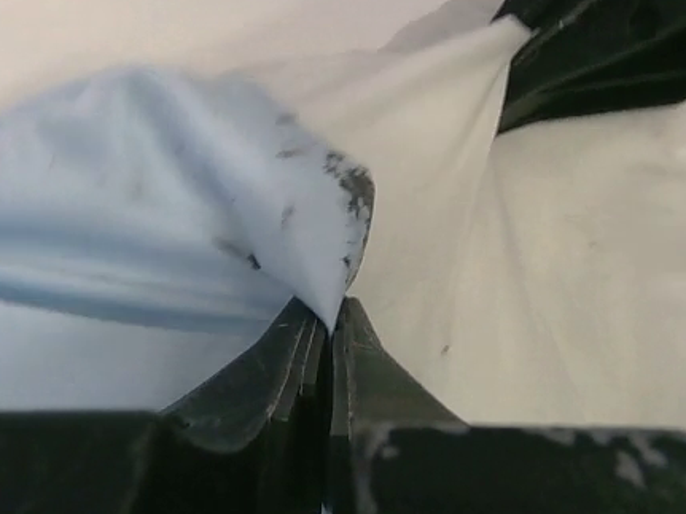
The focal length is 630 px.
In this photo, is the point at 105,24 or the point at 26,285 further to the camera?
the point at 105,24

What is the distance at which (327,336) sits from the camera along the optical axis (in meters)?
0.116

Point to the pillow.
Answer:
(600, 263)

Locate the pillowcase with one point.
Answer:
(156, 215)

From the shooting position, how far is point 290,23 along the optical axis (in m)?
0.427

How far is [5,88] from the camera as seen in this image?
0.357 m

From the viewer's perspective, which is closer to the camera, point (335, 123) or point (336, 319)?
point (336, 319)

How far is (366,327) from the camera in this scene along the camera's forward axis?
119mm

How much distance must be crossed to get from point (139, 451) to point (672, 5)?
0.161 meters

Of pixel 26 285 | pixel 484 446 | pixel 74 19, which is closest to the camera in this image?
pixel 484 446

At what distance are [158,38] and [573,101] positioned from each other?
28.4 cm

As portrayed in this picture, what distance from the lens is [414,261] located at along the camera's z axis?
0.611 ft

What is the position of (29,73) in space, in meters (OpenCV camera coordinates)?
(-0.184, -0.108, 0.363)

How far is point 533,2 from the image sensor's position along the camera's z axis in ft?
0.576

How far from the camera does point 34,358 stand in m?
0.281

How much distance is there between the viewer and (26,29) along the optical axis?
1.200 feet

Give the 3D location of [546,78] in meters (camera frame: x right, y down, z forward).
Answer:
(0.061, -0.054, 0.184)

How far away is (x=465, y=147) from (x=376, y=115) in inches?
1.16

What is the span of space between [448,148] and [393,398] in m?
0.114
